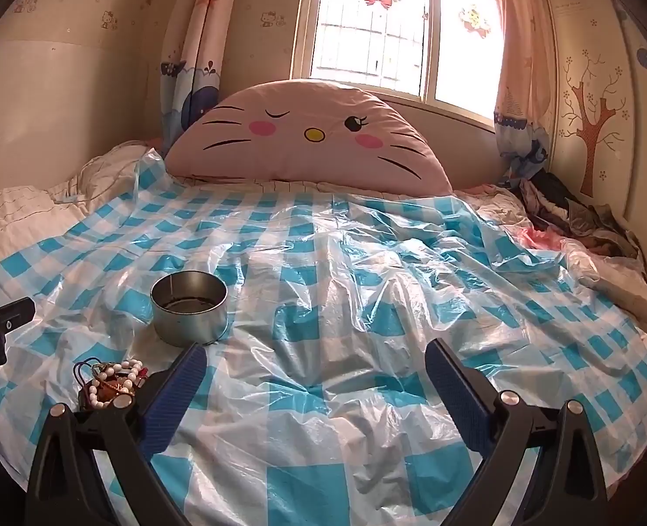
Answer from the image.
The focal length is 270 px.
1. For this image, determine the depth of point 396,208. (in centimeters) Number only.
77.6
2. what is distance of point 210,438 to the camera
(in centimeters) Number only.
16.4
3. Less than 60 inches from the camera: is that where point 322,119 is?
yep
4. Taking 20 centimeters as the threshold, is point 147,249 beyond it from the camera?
yep
